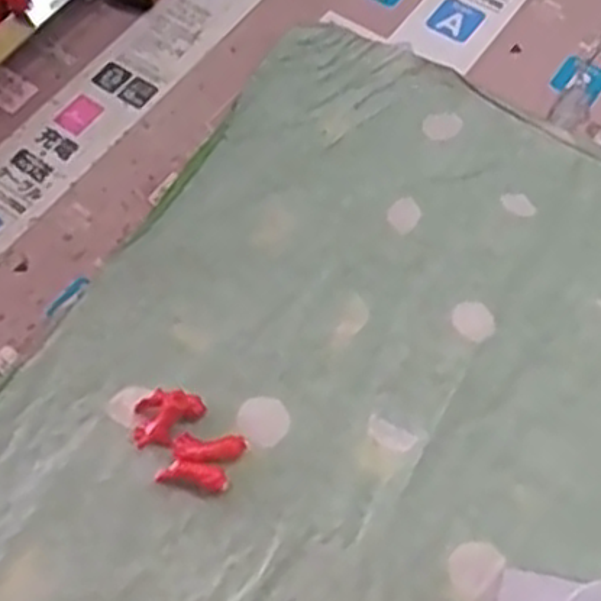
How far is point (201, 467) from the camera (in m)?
0.303
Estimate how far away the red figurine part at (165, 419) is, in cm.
31.0
